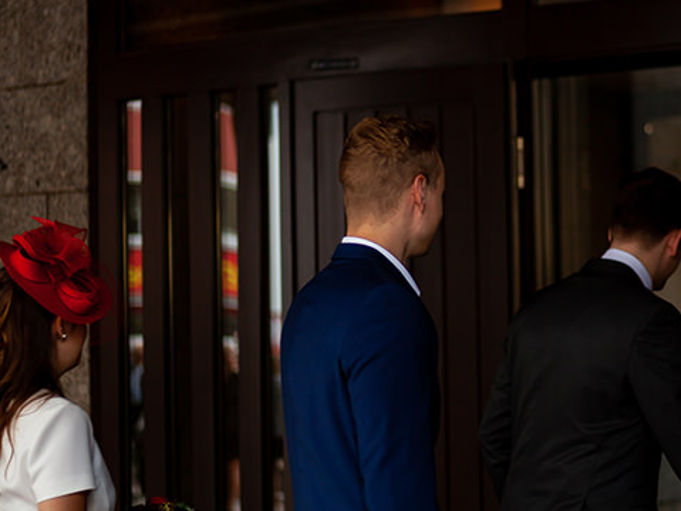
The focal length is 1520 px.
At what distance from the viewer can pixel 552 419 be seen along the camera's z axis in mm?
3984

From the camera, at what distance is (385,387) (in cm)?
275

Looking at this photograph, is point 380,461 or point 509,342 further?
point 509,342

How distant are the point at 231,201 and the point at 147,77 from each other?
0.63m

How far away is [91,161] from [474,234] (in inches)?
70.7

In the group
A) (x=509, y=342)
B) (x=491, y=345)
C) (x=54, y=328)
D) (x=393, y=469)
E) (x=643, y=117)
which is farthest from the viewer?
(x=643, y=117)

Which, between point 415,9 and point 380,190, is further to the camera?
point 415,9

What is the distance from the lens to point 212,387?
5.87 meters

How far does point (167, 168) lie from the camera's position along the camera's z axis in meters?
6.05

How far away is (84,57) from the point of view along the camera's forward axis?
6.31 meters

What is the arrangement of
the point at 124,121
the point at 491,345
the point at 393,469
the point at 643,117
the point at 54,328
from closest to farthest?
the point at 393,469
the point at 54,328
the point at 491,345
the point at 124,121
the point at 643,117

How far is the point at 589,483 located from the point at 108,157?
295 centimetres

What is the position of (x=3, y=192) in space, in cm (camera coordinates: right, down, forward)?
(-140, -26, 649)

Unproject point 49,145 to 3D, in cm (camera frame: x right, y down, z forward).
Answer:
(-119, -45, 638)

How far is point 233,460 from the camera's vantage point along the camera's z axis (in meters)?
5.91

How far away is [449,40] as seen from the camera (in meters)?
5.41

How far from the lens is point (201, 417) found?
5908 millimetres

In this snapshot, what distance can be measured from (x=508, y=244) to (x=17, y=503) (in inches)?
96.3

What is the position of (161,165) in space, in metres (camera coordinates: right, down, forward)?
(-0.70, -0.35, 6.04)

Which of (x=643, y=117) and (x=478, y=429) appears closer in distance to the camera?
(x=478, y=429)

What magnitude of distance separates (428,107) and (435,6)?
0.41 meters

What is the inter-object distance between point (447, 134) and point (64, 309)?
2338 mm

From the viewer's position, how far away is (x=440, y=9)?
548cm
